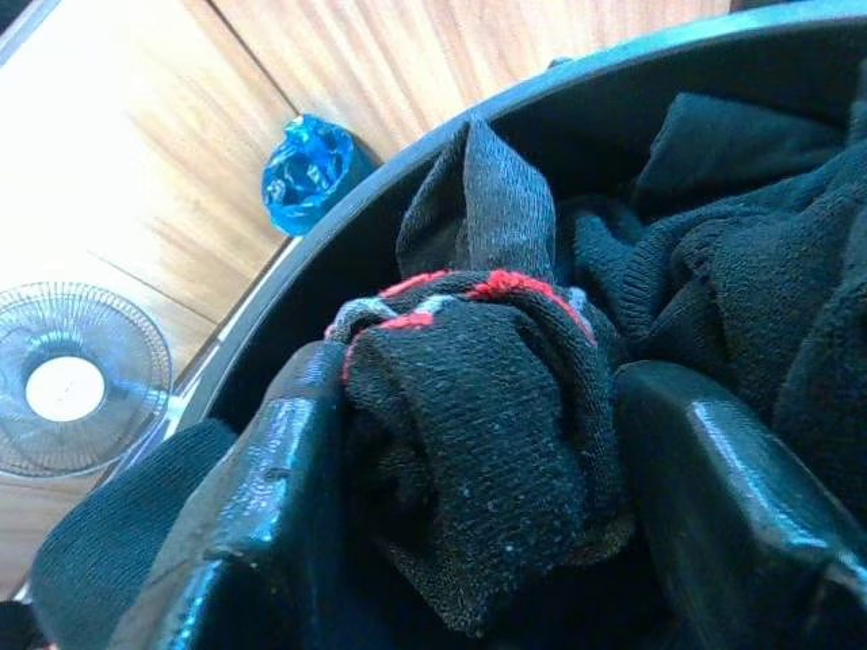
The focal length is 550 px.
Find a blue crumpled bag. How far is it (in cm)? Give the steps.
Location: (308, 159)
Edge pixels: (265, 207), (347, 131)
Span in pixels = √((347 − 265)² + (207 − 131)²) = 112 px
True span ≈ 22.1 cm
Distance from the camera = focal length × true span ÷ span in pixels = 550 × 22.1 ÷ 112 = 108.5 cm
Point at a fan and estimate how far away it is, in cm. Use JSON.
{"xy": [75, 381], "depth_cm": 84.2}
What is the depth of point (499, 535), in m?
0.073
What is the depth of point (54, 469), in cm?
91.0
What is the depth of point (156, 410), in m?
0.960
